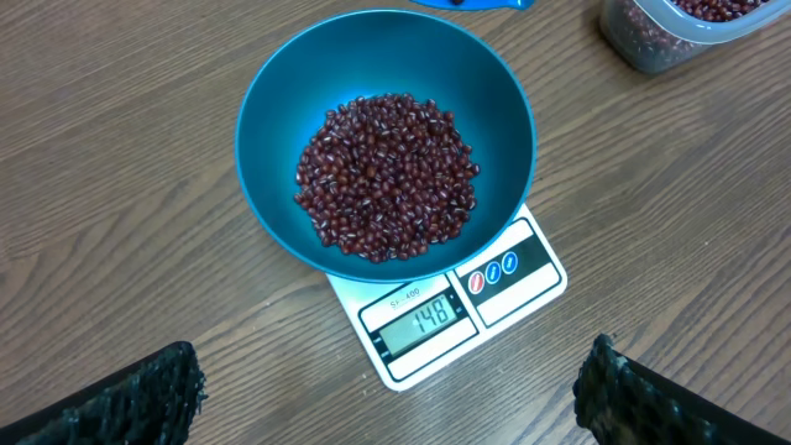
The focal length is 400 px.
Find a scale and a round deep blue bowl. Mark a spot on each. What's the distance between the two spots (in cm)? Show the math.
Scale: pixel (422, 320), depth ≈ 28.0 cm
Round deep blue bowl: pixel (372, 53), depth ≈ 27.2 cm
Difference across the image ≈ 18.6 cm
Depth difference = 28.0 − 27.2 = 0.8 cm
Distance = √(difference across the image² + depth difference²) = √(18.6² + 0.8²) = 18.6 cm
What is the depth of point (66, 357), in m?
0.282
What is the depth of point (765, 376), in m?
0.291
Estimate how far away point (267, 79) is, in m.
0.237
